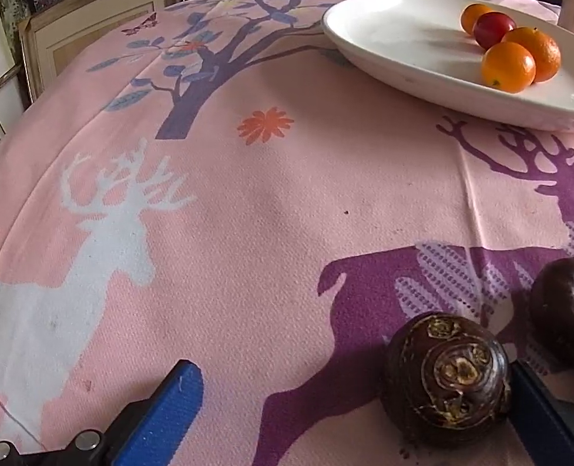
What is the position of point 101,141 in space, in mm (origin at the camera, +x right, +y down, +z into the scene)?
(-131, -65, 225)

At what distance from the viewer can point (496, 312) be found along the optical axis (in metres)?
0.113

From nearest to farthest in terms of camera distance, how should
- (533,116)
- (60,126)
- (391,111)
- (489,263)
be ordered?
(489,263), (533,116), (391,111), (60,126)

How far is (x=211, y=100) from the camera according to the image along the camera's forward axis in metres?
0.238

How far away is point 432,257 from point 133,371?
12.4cm

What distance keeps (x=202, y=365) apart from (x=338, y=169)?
0.355 ft

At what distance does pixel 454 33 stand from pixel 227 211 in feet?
0.922

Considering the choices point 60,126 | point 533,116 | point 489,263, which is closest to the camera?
point 489,263

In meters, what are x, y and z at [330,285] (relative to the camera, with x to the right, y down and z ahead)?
(0.016, 0.019, 0.132)

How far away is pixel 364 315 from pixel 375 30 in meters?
0.258

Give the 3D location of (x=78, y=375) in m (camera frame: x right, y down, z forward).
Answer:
(-0.087, 0.053, 0.120)

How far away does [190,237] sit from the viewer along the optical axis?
158 mm

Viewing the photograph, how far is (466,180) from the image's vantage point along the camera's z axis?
0.156 m

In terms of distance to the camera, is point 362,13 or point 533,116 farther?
point 362,13

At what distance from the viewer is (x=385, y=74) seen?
0.612ft

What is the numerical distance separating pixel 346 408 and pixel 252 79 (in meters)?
0.229

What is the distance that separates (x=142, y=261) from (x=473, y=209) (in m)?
0.149

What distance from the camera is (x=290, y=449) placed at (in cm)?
9.7

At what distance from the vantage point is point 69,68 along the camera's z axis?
1.244 feet

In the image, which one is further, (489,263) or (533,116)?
(533,116)

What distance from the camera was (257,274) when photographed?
14.1cm

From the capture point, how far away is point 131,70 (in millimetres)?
313

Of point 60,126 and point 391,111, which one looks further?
point 60,126
